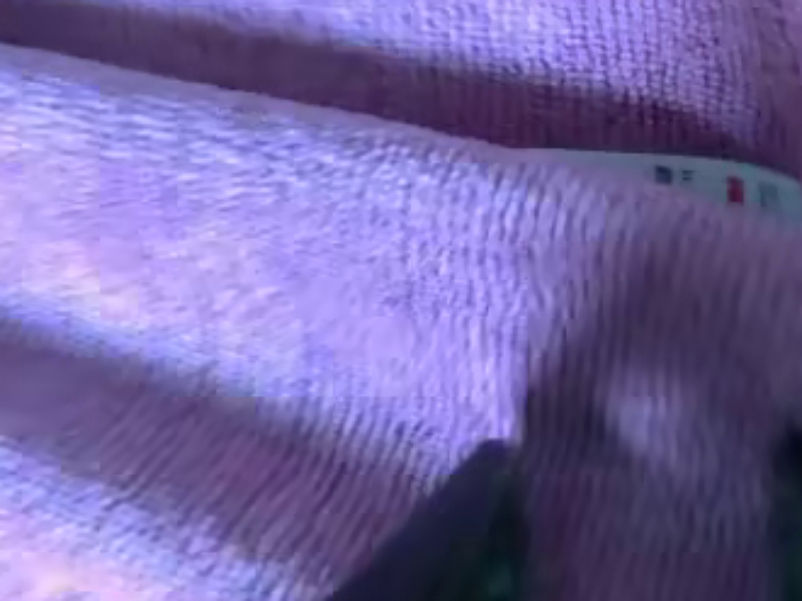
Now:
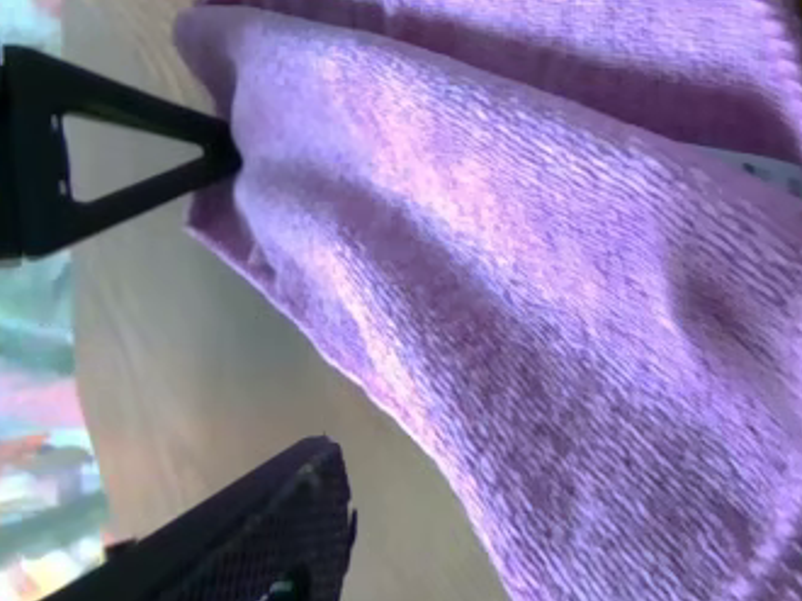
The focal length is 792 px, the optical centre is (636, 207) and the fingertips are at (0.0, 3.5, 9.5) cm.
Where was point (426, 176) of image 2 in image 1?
[53, 251]
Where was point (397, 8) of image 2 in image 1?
out of view
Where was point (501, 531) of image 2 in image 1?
out of view
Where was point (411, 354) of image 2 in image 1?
[98, 515]
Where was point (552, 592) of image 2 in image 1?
out of view
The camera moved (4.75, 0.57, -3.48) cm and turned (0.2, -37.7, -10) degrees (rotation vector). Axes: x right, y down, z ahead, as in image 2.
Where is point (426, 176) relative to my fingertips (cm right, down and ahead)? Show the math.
Same point in image 1: (53, 251)
Lens distortion: small
Without the rotation = (53, 251) rotated by (-0.2, 37.7, 10) degrees = (653, 204)
Parallax in x = 653 - 426 = 227 px
Pixels from centre = 653 - 636 = 17 px
Depth = (focal length * move right - pixels from centre * move ahead) / parallax = (792 * 4.75 - 17 * (-3.48)) / 227 = (3762 - (-59.16)) / 227 = 3821.16 / 227 = 16.8 cm
Right of the camera = (x - centre x) * depth / focal length = (426 - 636) * 16.8 / 792 = -4.5 cm
Down from the camera = (y - centre y) * depth / focal length = (176 - 207) * 16.8 / 792 = -0.7 cm
Offset = (right, down, depth) - fingertips = (-4.5, -0.7, 16.8) - (0.0, 3.5, 9.5) = (-4.5, -4.2, 7.3) cm
Between the fingers? no
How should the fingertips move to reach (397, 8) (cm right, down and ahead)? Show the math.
Same point in image 1: out of view, so can't triangulate
Depth by eye ≈ 19.6 cm
Right of the camera = (x - centre x) * depth / focal length = (397 - 636) * 19.6 / 792 = -5.9 cm
Down from the camera = (y - centre y) * depth / focal length = (8 - 207) * 19.6 / 792 = -4.9 cm
Offset = (right, down, depth) - fingertips = (-5.9, -4.9, 19.6) - (0.0, 3.5, 9.5) = (-5.9, -8.4, 10.1) cm
Between the fingers? no
